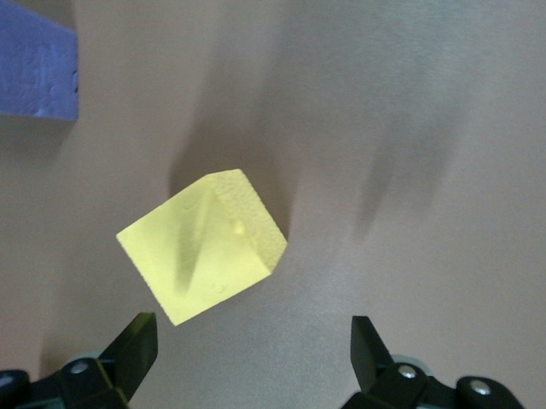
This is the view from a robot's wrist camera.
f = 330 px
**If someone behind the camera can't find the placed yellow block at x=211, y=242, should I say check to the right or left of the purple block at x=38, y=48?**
right

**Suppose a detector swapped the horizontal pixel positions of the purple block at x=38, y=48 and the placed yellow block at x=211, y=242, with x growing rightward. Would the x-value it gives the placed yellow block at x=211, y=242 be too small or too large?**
too small

